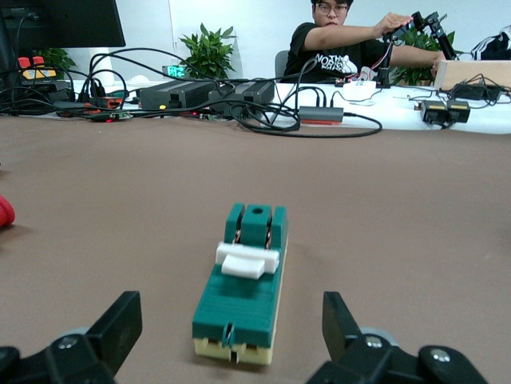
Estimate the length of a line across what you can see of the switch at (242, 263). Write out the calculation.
Physical size ≈ 10.7 cm
Edge pixels: (229, 360), (250, 204)
Size in the image = √((250 - 229)² + (360 - 204)²) = 157 px
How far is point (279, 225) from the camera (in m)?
0.21
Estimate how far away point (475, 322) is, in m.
0.20
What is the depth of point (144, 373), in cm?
16.8
